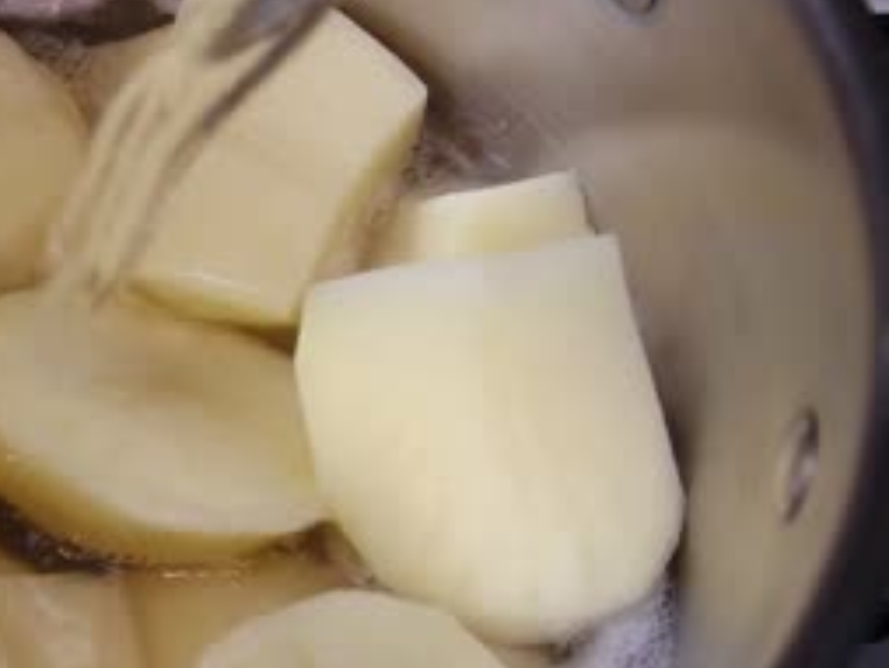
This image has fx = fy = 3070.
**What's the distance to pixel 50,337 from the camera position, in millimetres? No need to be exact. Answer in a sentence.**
The scene depth at pixel 50,337 is 468 mm.

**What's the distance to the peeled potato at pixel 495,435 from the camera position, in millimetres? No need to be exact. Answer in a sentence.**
The scene depth at the peeled potato at pixel 495,435 is 444 mm.

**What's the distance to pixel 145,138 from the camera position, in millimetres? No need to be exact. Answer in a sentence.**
The scene depth at pixel 145,138 is 486 mm.

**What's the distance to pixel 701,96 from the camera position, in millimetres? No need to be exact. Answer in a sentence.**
The scene depth at pixel 701,96 is 466 mm.

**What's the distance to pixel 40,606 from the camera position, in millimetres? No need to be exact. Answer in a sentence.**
The scene depth at pixel 40,606 is 449 mm.

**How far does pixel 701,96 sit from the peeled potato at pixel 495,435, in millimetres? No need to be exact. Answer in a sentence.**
Measured in 3D, the distance from the peeled potato at pixel 495,435 to pixel 701,96 is 65 mm.

